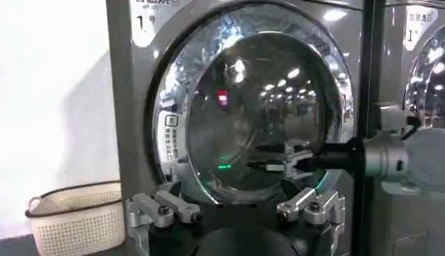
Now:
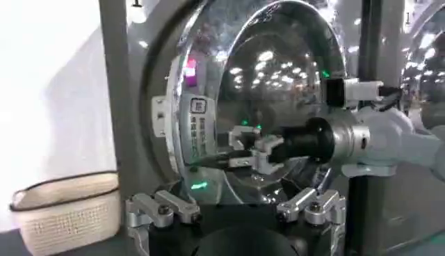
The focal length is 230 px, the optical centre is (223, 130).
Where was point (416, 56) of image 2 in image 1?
[421, 70]
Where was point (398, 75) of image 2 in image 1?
[402, 90]
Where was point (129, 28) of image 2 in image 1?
[134, 49]
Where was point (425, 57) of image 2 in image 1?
[432, 72]
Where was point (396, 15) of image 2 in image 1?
[398, 33]
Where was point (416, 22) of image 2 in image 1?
[420, 40]
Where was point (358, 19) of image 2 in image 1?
[358, 35]
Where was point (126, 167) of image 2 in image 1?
[130, 178]
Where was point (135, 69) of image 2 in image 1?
[139, 87]
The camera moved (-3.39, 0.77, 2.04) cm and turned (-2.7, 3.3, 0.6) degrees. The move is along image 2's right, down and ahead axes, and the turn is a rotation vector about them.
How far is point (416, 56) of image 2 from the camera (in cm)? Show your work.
Match in image 1: (421, 70)
Lens distortion: small
Without the rotation = (421, 70) rotated by (2.7, -3.3, -0.6) degrees = (401, 59)
Shift in x = 401 - 416 = -15 px
Pixels from centre = 401 - 223 = 178 px
Depth = (focal length * move right - pixels from centre * move ahead) / shift = (230 * (-3.39) - 178 * 2.04) / (-15) = (-779.7 - 363.12) / (-15) = -1142.82 / (-15) = 76.2 cm
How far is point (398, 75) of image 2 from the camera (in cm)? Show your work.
Match in image 1: (402, 90)
Lens distortion: small
Without the rotation = (402, 90) rotated by (2.7, -3.3, -0.6) degrees = (383, 79)
Shift in x = 383 - 398 = -15 px
Pixels from centre = 383 - 223 = 160 px
Depth = (focal length * move right - pixels from centre * move ahead) / shift = (230 * (-3.39) - 160 * 2.04) / (-15) = (-779.7 - 326.4) / (-15) = -1106.1 / (-15) = 73.7 cm
